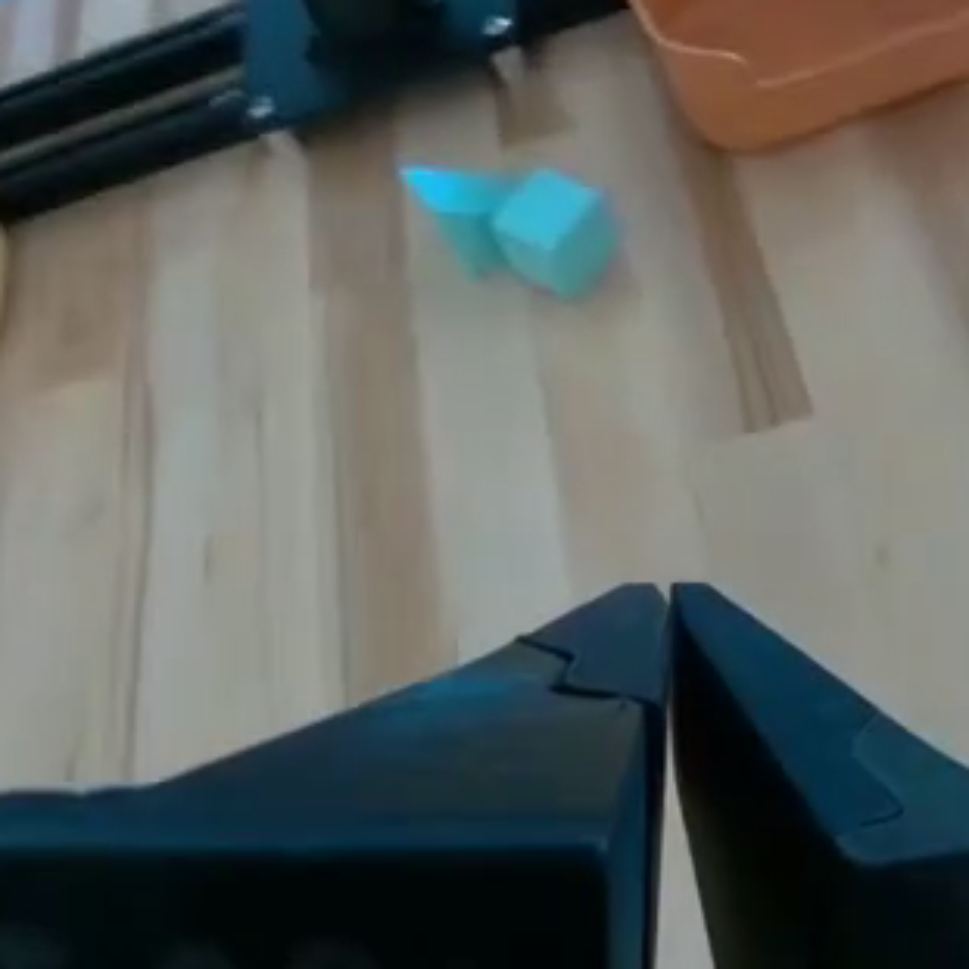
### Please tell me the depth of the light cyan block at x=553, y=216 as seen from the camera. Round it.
0.35 m.

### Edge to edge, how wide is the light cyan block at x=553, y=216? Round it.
0.04 m.

